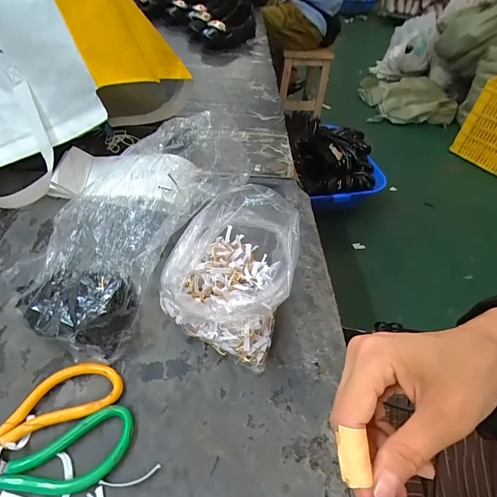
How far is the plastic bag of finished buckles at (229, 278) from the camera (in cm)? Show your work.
Endpoints: (270, 188), (213, 348)
Physical size ~ 18.2 cm
Apparent size = sqrt((270 - 213)**2 + (348 - 188)**2) = 170 px
Focal length ~ 340 px
Depth = focal length * physical size / apparent size = 340 * 18.2 / 170 = 36.4 cm
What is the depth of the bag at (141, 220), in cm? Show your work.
Endpoints: (209, 111), (44, 336)
Physical size ~ 31.5 cm
Apparent size = sqrt((209 - 44)**2 + (336 - 111)**2) = 279 px
Depth = focal length * physical size / apparent size = 340 * 31.5 / 279 = 38.4 cm
